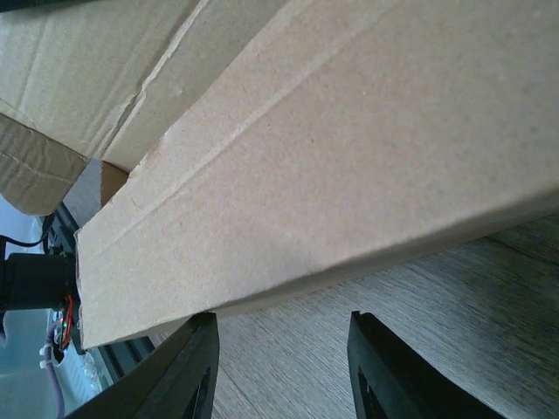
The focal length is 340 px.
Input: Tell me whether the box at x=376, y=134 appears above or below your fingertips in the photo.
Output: In the photo, the box at x=376, y=134 is above the fingertips.
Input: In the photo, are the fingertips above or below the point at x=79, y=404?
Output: In the photo, the fingertips are above the point at x=79, y=404.
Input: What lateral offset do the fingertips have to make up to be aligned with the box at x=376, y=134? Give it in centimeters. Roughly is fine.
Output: Maybe 2 centimeters to the right.
